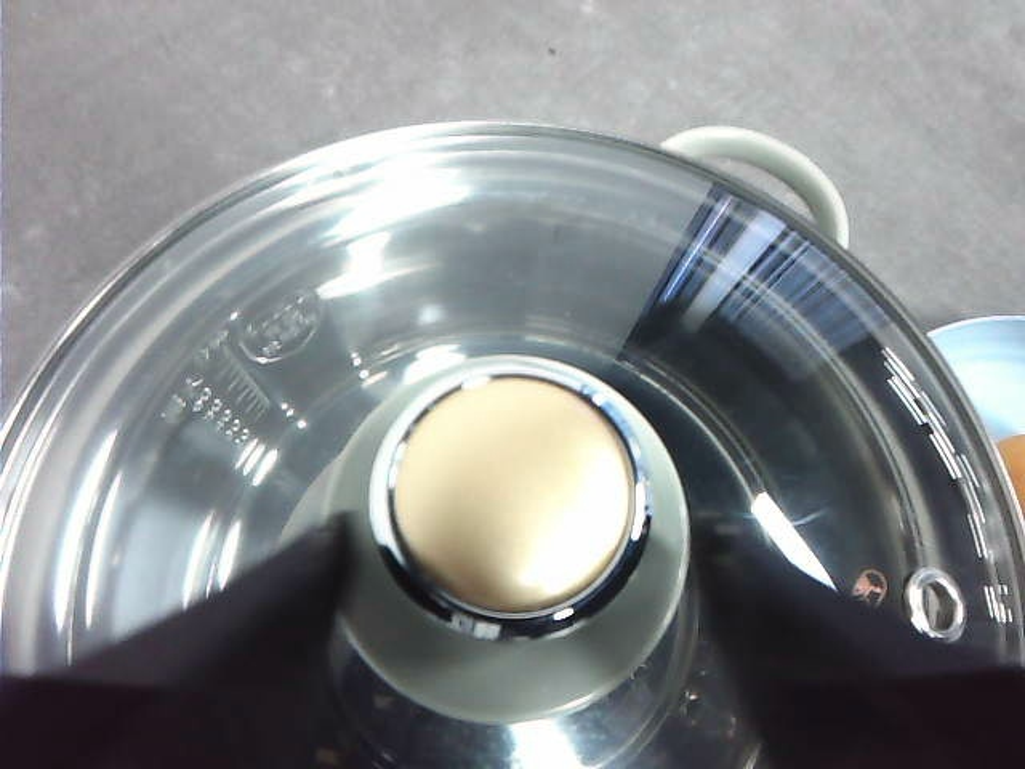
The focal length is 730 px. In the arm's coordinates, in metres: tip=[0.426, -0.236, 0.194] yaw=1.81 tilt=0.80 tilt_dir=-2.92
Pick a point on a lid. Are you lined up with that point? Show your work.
Lid: at (285, 345)
Where the gripper would land if it went straight down: (523, 532)
Error right in the picture ≈ -0.070 m
Error up in the picture ≈ 0.072 m
Picture right, in the arm's axes = (cos(yaw), sin(yaw)) = (cos(1.81), sin(1.81)) = (-0.237, 0.972)
Picture up, in the arm's axes = (-sin(yaw), cos(yaw)) = (-0.972, -0.237)
Move = error right × picture right + error up × picture up = -0.070 × (-0.237, 0.972) + 0.072 × (-0.972, -0.237) = (-0.053, -0.085) m
New position = tip + move = (0.426, -0.236) + (-0.053, -0.085) = (0.373, -0.321) m
Length of the move = √((-0.053)² + (-0.085)²) = 0.100 m
Lined up (within 0.02 m)? 0.100 ≥ 0.02, so no
